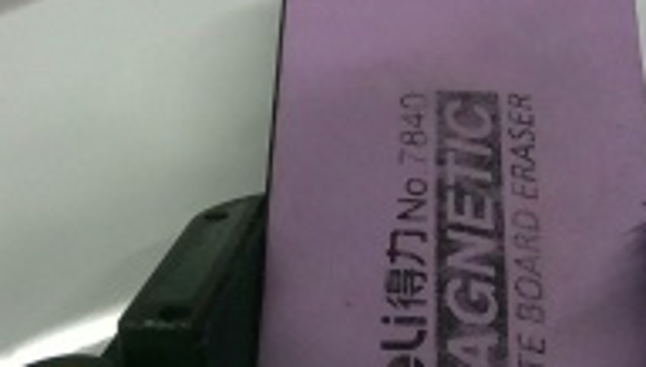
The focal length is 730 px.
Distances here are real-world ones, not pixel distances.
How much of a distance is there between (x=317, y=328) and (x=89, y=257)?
2.32 inches

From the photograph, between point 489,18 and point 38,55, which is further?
point 38,55

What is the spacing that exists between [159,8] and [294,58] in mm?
58

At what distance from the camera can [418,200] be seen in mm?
86

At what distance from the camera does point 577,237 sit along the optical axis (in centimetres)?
8.4

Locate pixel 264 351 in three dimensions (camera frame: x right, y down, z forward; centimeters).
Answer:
(-0.6, 1.8, 7.9)

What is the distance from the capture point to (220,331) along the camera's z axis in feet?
0.226

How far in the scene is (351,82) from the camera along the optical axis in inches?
3.66

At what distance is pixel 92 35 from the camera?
143 millimetres

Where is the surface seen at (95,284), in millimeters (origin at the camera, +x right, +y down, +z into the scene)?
(-37, 17, 123)

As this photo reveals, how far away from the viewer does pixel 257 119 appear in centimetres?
13.3

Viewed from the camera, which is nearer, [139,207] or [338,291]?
[338,291]

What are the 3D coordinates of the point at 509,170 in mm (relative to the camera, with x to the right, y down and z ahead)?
(23, -2, 87)

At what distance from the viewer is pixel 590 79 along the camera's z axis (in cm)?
9.2

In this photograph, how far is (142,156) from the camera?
0.432ft

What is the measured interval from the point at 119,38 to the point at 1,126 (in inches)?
1.03

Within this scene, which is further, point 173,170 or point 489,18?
point 173,170

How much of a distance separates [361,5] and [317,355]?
4.6cm

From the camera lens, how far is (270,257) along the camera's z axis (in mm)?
84

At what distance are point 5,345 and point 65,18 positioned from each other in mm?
62
